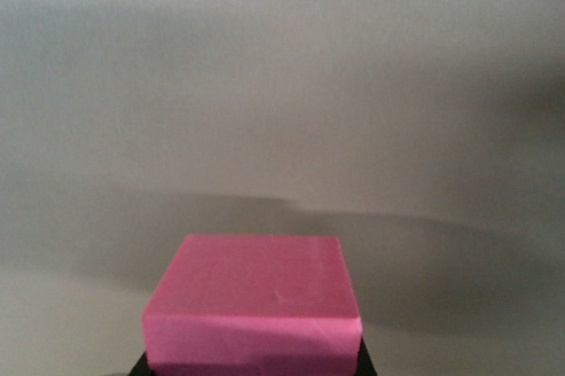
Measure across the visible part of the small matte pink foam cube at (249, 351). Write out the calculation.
Actual span ≈ 5.9 cm
Opposite edges: (147, 351), (356, 351)
Span in pixels = 356 - 147 = 209 px
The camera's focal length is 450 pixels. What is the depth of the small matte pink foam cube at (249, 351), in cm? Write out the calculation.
Depth = focal length · actual span / span in pixels = 450 · 5.9 / 209 = 12.7 cm
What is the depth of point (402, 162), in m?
0.21
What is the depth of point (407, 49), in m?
0.19
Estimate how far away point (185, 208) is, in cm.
23.5
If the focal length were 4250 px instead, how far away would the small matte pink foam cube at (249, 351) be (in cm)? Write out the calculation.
Depth = focal length · actual span / span in pixels = 4250 · 5.9 / 209 = 120.0 cm
